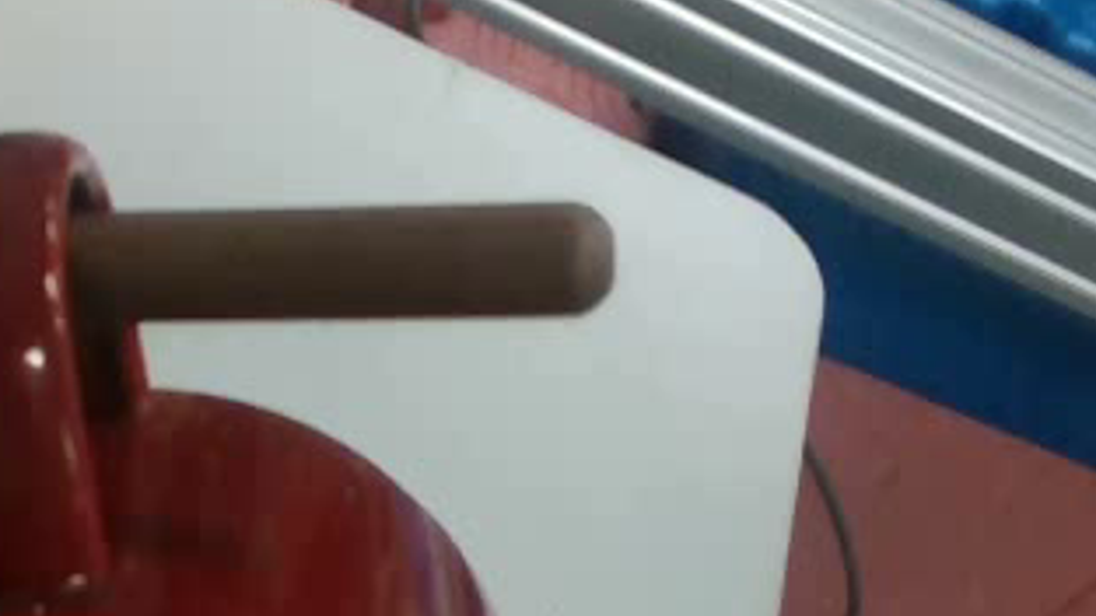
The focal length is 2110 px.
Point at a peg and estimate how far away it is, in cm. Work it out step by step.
Pixel: (355, 260)
Edges: (75, 272), (614, 256)
Span in pixels = √((614 - 75)² + (272 - 256)²) = 539 px
Actual span ≈ 4.5 cm
Depth = focal length · actual span / span in pixels = 2110 · 4.5 / 539 = 17.6 cm
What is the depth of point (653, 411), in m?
0.603
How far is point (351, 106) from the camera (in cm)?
62.2
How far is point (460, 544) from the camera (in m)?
0.555
